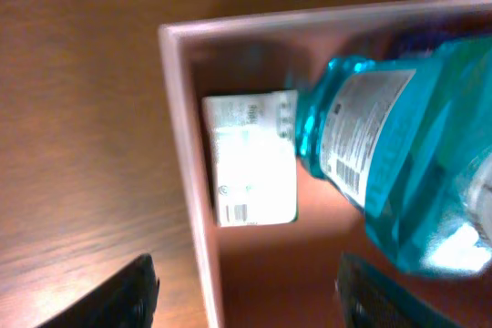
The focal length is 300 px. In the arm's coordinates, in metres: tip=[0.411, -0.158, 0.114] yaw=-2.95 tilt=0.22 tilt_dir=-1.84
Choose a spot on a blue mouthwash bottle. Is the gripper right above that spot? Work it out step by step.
Blue mouthwash bottle: pixel (410, 123)
Where the gripper would land: (234, 181)
Gap right in the picture: about 0.055 m
Gap up in the picture: about 0.045 m
Picture right, in the arm's axes = (cos(yaw), sin(yaw)) = (cos(-2.95), sin(-2.95)) = (-0.982, -0.190)
Picture up, in the arm's axes = (-sin(yaw), cos(yaw)) = (0.190, -0.982)
Move = gap right * picture right + gap up * picture up = 0.055 * (-0.982, -0.190) + 0.045 * (0.190, -0.982) = (-0.045, -0.055) m
Target = tip + move = (0.411, -0.158) + (-0.045, -0.055) = (0.366, -0.213) m
Distance to move = sqrt((-0.045)^2 + (-0.055)^2) = 0.071 m
Lined up (within 0.02 m)? 0.071 >= 0.02, so no
